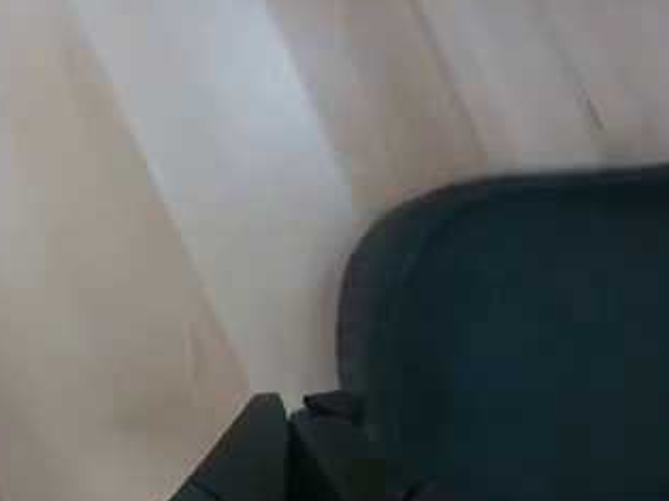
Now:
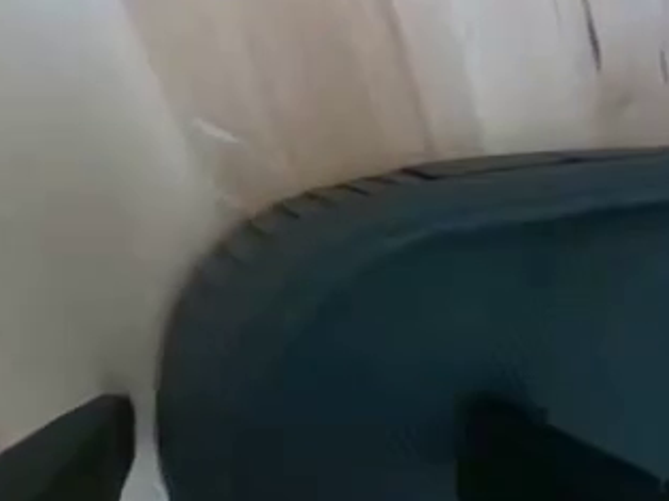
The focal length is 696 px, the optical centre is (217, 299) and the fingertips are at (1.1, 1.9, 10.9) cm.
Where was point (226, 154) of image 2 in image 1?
[361, 177]
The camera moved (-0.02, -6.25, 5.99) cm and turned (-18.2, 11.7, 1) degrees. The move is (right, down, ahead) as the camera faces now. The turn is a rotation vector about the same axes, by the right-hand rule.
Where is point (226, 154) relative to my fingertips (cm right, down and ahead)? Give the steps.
In image 1: (361, 177)
Lens distortion: small
With the camera's turn undone = (361, 177) rotated by (18.2, -11.7, -1) degrees = (219, -70)
Shift in y = -70 - 154 = -224 px
Pixels from centre = -70 - 299 = -369 px
Depth = (focal length * move down - pixels from centre * move ahead) / shift = (696 * (-6.25) - (-369) * 5.99) / (-224) = (-4350 - (-2210.31)) / (-224) = -2139.69 / (-224) = 9.6 cm
Right of the camera = (x - centre x) * depth / focal length = (226 - 217) * 9.6 / 696 = 0.1 cm
Down from the camera = (y - centre y) * depth / focal length = (154 - 299) * 9.6 / 696 = -2.0 cm
From the fingertips = (right, down, depth) - fingertips = (0.1, -2.0, 9.6) - (1.1, 1.9, 10.9) = (-1.0, -3.9, -1.3) cm
Would the fingertips close on that exact spot? no
